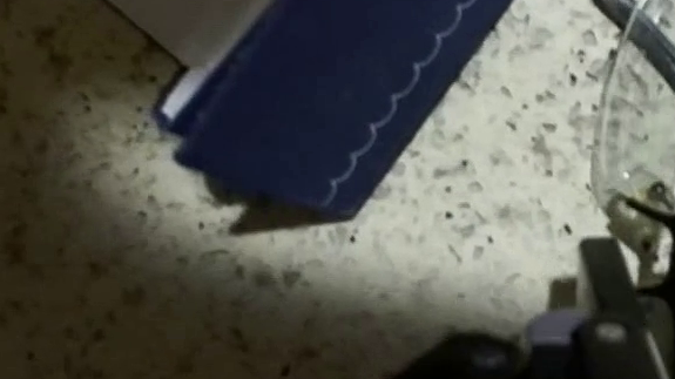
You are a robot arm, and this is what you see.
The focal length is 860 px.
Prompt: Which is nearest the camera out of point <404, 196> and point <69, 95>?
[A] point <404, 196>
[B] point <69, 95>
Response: A

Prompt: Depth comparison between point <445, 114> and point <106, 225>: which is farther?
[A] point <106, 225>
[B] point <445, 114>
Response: A

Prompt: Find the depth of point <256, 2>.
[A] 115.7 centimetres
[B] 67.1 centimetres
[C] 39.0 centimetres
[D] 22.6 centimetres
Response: D

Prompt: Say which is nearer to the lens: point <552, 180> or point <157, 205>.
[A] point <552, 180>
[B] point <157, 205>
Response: A

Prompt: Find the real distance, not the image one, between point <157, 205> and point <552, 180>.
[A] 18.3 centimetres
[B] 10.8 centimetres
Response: B

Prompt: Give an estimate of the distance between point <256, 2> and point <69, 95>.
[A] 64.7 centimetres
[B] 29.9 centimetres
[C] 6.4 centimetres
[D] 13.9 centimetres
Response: C

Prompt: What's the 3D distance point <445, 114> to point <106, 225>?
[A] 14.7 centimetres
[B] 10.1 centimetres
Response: B

